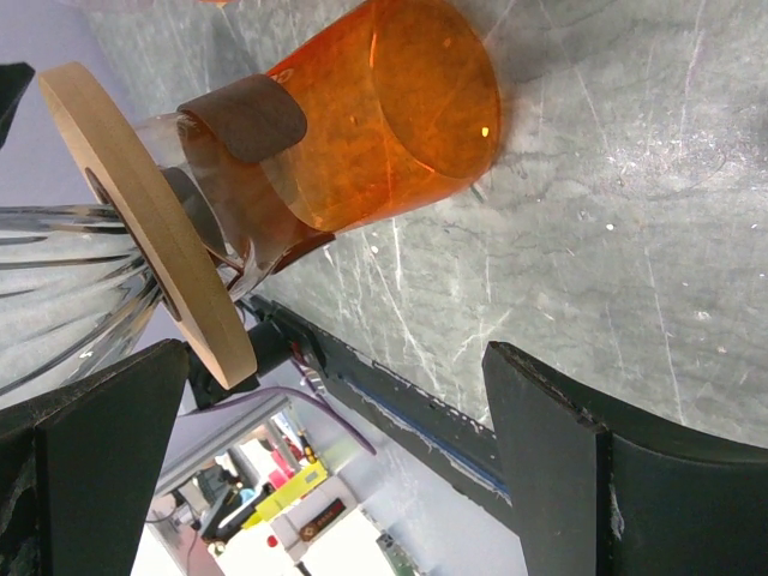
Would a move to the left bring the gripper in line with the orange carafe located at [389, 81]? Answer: No
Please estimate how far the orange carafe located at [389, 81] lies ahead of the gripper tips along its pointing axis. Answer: 3.5 inches
